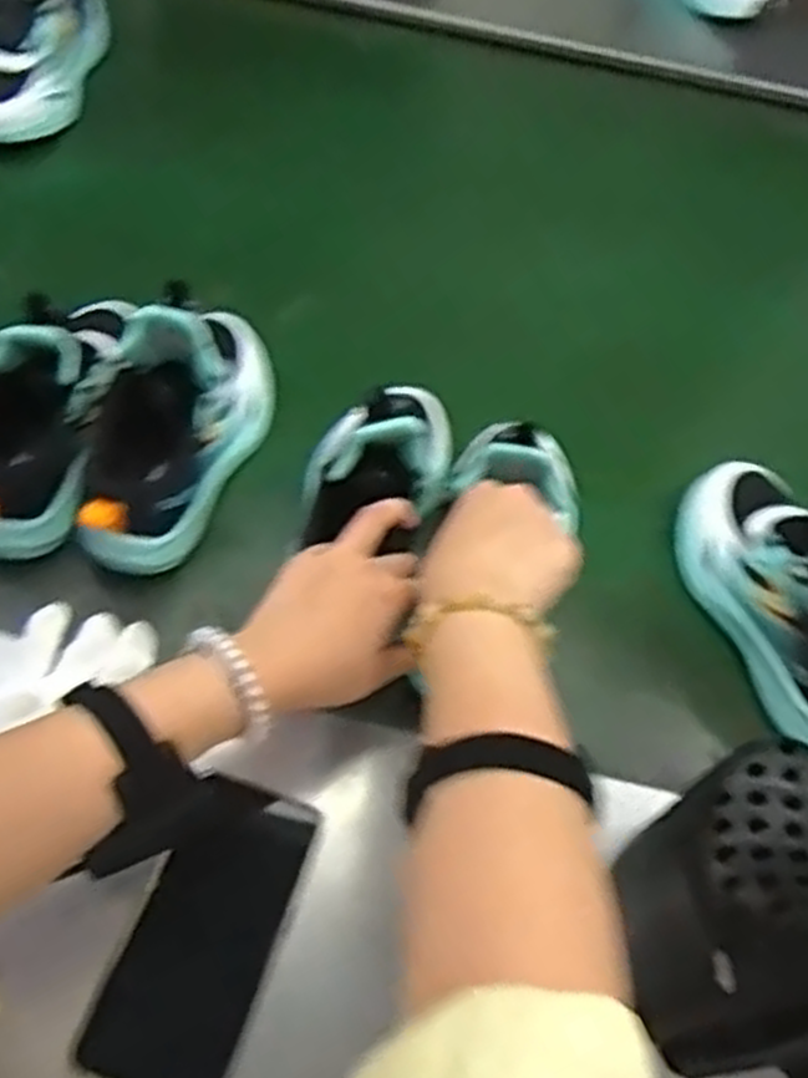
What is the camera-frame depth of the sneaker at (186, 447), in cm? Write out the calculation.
Opposite edges: (218, 310), (130, 574)
True size parallel to the image plane: about 17.9 cm
Size in the image = sqrt((218 - 130)^2 + (574 - 310)^2) = 278 px
Focal length: about 990 px
Distance from the camera = focal length * true size / size in the image = 990 * 17.9 / 278 = 63.7 cm
